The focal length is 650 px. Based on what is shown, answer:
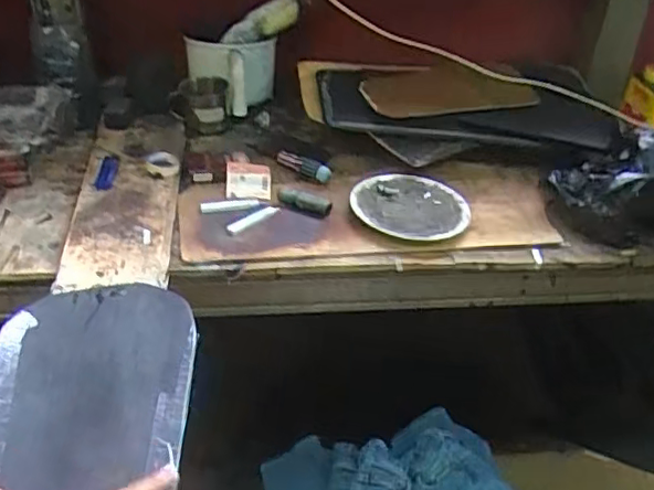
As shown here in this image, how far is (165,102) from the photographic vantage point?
105.9 cm

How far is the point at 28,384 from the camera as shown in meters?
0.620

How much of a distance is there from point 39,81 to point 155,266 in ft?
1.559

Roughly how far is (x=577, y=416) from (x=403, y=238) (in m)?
0.927

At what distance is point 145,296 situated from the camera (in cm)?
71.5

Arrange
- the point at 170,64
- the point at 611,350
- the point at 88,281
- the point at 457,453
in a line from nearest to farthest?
1. the point at 88,281
2. the point at 457,453
3. the point at 170,64
4. the point at 611,350

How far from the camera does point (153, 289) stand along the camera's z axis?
724 millimetres

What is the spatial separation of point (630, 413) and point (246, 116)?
1164 mm

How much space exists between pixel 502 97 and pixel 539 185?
0.565 feet

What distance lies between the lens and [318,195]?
0.939 metres

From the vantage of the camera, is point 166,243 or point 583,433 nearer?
point 166,243

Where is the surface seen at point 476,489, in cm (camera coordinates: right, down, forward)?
(22.1, 36.1, 96.0)

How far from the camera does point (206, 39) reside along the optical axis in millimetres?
1065

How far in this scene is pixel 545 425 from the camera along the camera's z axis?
1.551 meters

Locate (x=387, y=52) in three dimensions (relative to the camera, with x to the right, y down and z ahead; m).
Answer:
(0.108, -0.345, 1.163)

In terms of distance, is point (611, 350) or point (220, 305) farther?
point (611, 350)

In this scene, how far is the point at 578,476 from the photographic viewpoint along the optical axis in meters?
1.500

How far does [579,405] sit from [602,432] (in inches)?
3.69

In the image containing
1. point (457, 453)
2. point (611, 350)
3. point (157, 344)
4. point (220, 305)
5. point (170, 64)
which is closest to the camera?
point (157, 344)

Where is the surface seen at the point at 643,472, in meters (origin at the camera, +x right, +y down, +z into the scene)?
(0.745, 0.537, 1.531)

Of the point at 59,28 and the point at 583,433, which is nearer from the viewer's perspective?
the point at 59,28

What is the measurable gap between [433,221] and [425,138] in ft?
0.528

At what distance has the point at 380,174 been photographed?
0.979m
